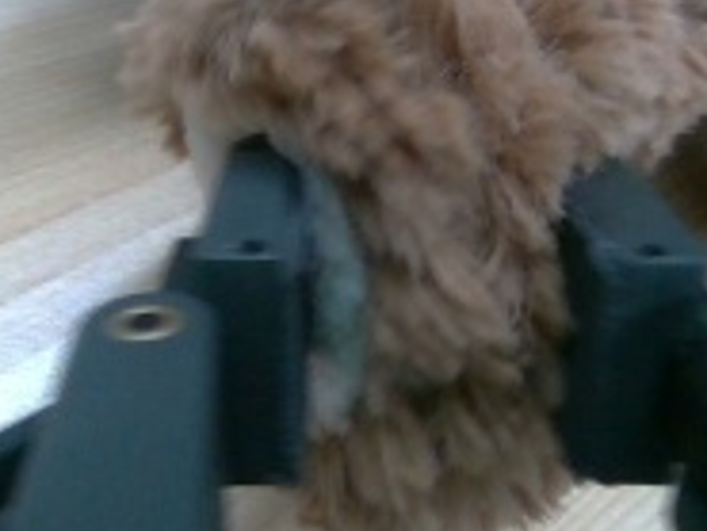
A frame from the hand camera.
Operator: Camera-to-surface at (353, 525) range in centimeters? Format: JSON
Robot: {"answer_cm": 10.4}
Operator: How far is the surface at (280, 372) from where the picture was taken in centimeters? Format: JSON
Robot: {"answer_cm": 8.3}
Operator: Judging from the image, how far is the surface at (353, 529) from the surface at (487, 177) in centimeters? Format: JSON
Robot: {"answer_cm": 4.6}
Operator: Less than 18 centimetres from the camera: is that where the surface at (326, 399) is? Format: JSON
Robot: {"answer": true}
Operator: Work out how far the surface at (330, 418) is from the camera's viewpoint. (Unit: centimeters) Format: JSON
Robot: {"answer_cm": 9.9}
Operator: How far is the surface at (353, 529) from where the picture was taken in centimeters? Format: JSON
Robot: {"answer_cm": 10.4}
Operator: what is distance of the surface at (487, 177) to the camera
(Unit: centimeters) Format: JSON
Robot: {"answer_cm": 9.1}
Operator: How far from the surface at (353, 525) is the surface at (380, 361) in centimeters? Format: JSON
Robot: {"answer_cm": 2.3}
